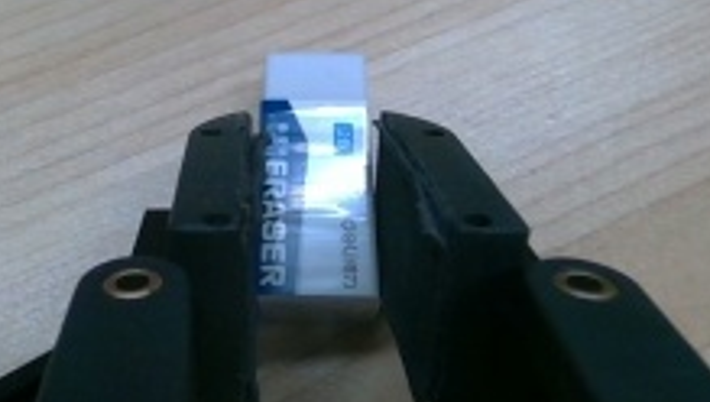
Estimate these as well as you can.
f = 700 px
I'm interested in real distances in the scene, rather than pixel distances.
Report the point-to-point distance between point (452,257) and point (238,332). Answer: Best guess: 2 centimeters.
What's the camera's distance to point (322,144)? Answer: 10 centimeters, roughly.
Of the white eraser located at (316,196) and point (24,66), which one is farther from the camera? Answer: Point (24,66) is farther.
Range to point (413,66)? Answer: Around 13 centimeters.
